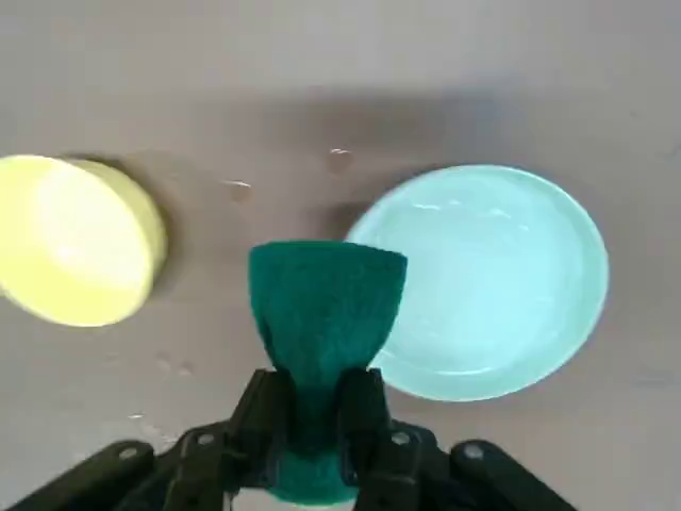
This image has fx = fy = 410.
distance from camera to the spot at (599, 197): 26.7 cm
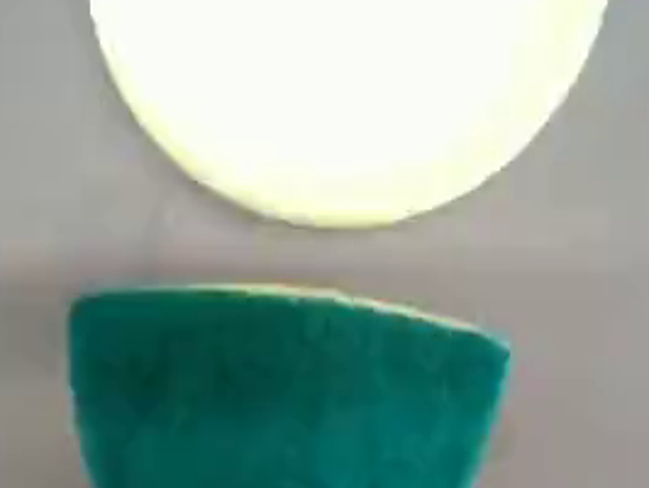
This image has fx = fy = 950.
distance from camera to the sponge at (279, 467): 12.0 cm
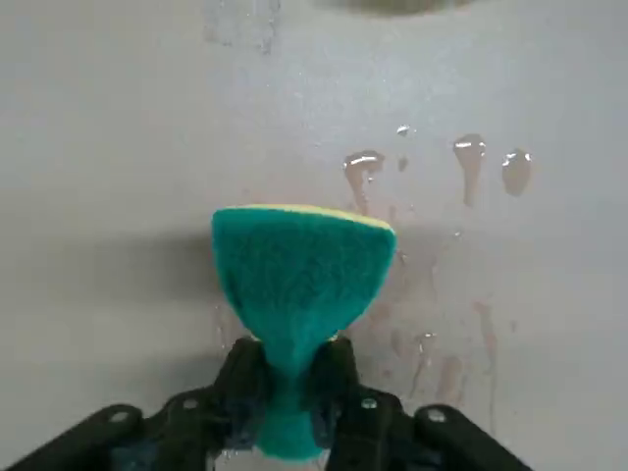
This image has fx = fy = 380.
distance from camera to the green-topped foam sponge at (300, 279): 12.5 cm
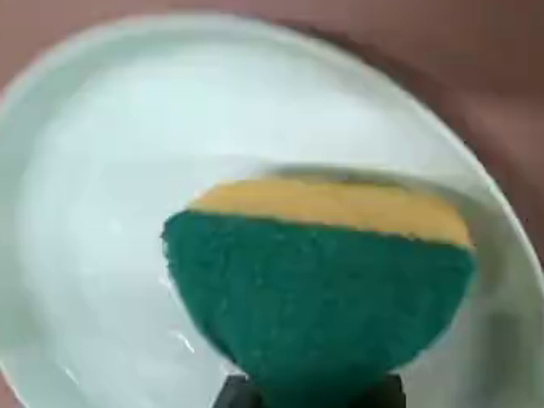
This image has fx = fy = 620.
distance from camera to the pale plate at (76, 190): 20.5 cm
